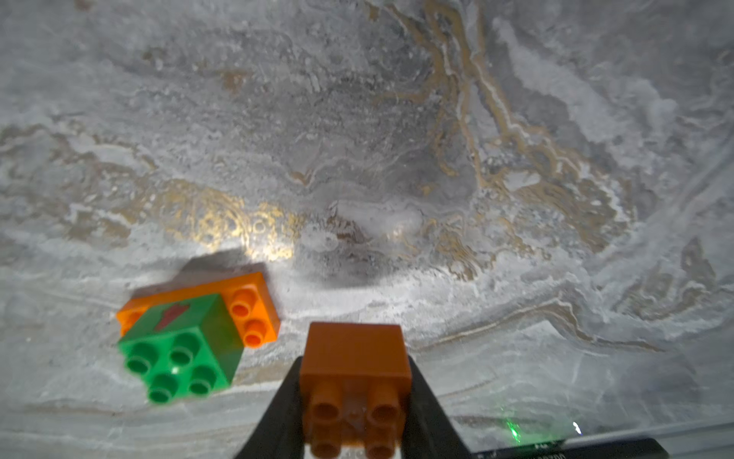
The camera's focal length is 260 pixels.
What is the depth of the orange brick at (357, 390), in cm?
7.6
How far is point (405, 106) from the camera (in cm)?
9.9
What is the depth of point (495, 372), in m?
0.159
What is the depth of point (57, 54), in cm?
8.5
